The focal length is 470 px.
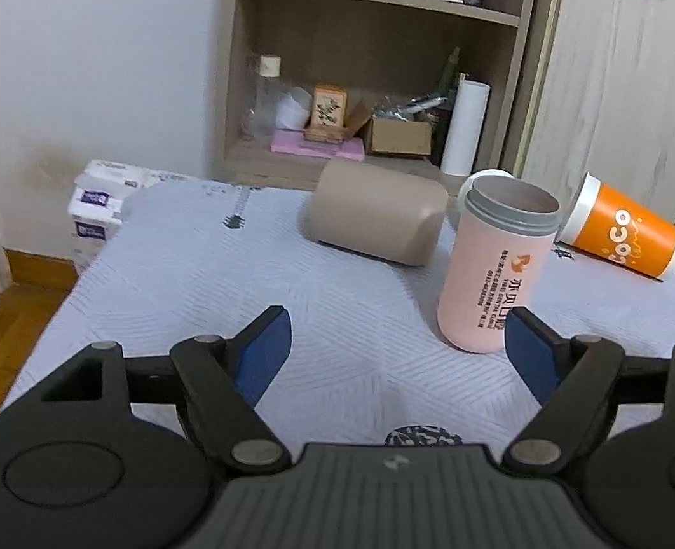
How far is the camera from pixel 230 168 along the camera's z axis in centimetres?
79.1

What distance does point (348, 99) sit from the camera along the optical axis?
979mm

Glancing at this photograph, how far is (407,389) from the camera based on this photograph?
0.952 ft

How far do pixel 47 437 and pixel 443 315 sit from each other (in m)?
0.29

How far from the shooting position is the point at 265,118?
0.90 metres

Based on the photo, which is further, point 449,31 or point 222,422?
point 449,31

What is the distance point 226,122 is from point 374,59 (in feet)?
1.24

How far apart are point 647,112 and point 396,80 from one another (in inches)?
21.15

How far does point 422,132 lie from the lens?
0.87 metres

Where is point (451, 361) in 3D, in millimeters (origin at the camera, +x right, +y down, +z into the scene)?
(77, 61, 316)

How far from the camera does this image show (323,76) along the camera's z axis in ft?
3.15

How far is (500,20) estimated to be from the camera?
65.4cm

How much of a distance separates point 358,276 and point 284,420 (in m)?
0.17

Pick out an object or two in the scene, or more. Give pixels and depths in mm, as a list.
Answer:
- desk (260,268): 385 mm

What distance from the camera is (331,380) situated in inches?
11.44

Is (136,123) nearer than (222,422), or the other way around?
(222,422)

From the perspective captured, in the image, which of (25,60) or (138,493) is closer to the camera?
(138,493)

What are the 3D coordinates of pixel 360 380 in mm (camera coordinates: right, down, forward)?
(13, 67, 293)
